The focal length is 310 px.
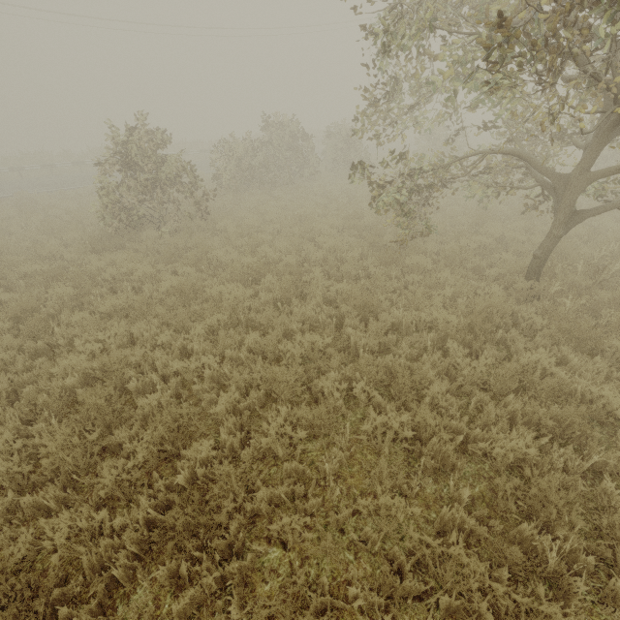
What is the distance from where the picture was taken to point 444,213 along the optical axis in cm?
1262

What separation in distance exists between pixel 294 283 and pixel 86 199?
1445cm

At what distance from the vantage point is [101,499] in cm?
353

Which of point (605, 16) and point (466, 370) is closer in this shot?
point (605, 16)

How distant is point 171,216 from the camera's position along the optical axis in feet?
34.9

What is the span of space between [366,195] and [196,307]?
10997 mm

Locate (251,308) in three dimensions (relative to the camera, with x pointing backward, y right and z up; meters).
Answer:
(-6.96, -1.32, 0.03)

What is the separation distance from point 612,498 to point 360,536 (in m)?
2.73

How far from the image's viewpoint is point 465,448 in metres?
4.05

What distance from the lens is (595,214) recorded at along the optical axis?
588 cm

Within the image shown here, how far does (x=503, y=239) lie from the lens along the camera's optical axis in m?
9.75

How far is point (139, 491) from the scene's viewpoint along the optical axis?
12.3ft

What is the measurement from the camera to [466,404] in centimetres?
464

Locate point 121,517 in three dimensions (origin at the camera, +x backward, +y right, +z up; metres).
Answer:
(-3.22, -1.96, -2.16)

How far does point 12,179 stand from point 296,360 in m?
31.7

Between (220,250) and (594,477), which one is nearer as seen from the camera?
(594,477)

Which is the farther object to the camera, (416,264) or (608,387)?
(416,264)

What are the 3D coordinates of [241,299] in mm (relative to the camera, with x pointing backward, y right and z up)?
(-6609, -1456, 217)

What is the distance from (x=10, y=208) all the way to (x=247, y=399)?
1679 centimetres

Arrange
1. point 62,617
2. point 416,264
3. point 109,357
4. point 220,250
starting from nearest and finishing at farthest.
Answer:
point 62,617
point 109,357
point 416,264
point 220,250

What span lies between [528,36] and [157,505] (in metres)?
7.07

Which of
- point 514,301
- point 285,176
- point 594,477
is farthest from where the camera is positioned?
point 285,176

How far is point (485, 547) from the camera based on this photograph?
9.59ft
